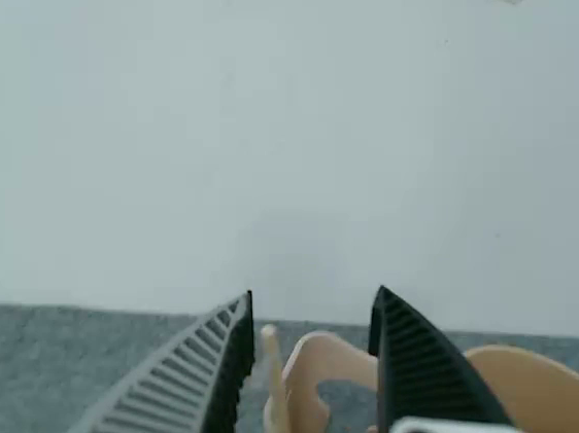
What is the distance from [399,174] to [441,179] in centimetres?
4.0

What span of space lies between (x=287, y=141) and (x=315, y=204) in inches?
2.69

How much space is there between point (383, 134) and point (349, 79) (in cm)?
5.8

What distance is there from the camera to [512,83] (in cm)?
37.3

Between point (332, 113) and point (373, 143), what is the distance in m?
0.047

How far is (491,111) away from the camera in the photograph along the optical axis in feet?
1.272

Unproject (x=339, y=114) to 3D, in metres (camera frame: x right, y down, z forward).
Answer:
(0.041, -0.083, 0.382)

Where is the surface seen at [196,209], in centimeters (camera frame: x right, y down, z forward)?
(-8.5, -0.7, 42.7)

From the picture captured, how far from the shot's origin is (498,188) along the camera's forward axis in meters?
0.429

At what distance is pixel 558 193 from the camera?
0.435 m

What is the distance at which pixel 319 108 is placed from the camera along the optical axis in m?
0.377

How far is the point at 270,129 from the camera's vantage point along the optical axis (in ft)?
1.265

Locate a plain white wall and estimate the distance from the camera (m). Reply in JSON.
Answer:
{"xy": [281, 129], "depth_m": 0.386}

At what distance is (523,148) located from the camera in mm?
409

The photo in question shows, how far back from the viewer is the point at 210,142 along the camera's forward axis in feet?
1.279
